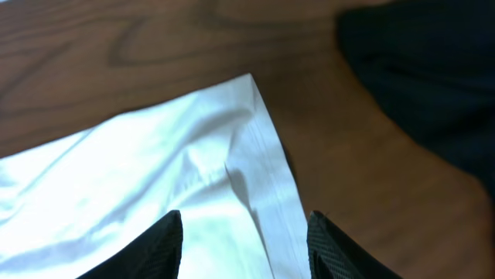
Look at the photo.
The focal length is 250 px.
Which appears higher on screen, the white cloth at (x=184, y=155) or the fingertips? the white cloth at (x=184, y=155)
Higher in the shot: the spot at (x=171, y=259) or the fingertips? the fingertips
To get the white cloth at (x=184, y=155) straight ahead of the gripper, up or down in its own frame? down
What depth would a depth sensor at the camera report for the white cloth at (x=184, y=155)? approx. 8.5 inches
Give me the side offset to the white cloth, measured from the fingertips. left 2.1 inches
